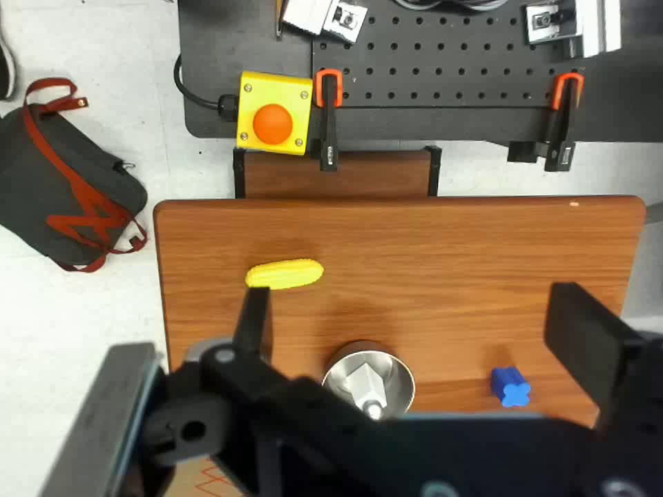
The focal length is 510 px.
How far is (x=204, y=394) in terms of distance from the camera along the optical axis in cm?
11.0

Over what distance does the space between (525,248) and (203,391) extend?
605 millimetres

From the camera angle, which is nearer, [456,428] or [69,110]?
[456,428]

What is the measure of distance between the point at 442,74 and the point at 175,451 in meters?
0.538

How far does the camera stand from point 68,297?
1393 mm

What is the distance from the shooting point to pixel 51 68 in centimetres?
118.0

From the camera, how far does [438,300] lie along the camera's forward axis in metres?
0.662

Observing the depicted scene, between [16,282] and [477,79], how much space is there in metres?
1.321

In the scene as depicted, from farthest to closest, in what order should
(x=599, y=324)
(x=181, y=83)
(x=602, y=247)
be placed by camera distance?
(x=602, y=247) > (x=181, y=83) > (x=599, y=324)

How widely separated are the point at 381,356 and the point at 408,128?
295 mm

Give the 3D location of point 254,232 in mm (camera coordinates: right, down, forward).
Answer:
(-93, -19, 607)

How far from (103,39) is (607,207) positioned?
43.75 inches

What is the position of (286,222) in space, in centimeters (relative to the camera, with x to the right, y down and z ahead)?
(-5.4, -3.1, 60.7)

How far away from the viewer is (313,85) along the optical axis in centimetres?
55.7

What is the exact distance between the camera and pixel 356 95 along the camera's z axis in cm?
56.6

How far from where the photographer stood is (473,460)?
85mm

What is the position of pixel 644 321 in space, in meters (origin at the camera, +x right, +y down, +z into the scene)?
(0.932, 0.218, 1.533)

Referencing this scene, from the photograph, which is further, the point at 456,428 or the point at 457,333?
the point at 457,333

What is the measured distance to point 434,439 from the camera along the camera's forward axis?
8.9 cm

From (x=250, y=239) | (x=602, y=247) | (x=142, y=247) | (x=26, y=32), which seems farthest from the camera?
(x=142, y=247)

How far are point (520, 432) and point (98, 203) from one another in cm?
128.2

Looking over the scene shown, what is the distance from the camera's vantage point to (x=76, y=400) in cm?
150.0
